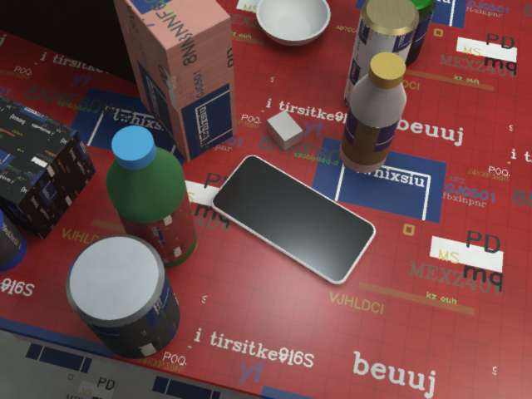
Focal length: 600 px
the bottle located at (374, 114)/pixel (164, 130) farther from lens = pixel (164, 130)
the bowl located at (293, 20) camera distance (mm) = 714
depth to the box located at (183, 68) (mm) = 503
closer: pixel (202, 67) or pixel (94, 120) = pixel (202, 67)
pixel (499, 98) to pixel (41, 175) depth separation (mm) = 139
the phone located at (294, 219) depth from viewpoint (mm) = 585
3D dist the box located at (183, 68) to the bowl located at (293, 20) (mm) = 256
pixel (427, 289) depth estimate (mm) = 562
